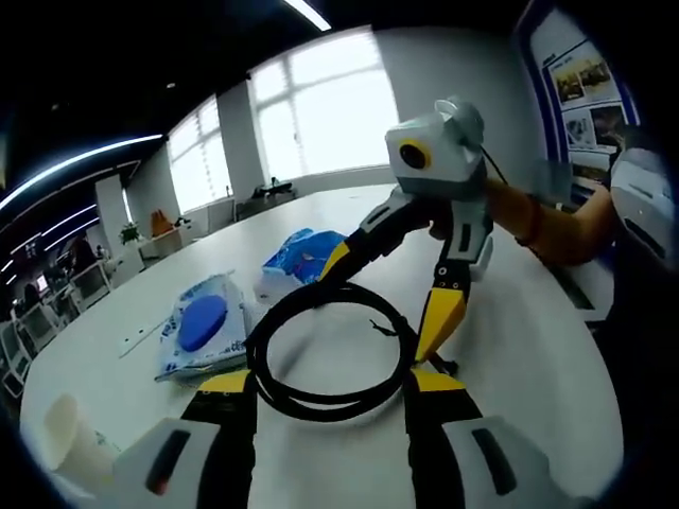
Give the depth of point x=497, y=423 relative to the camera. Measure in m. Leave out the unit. 0.048
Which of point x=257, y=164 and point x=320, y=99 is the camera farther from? point x=257, y=164
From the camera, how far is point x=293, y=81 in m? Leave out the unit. 1.941
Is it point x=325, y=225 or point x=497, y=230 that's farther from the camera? point x=325, y=225
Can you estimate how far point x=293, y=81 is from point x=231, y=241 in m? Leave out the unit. 2.460
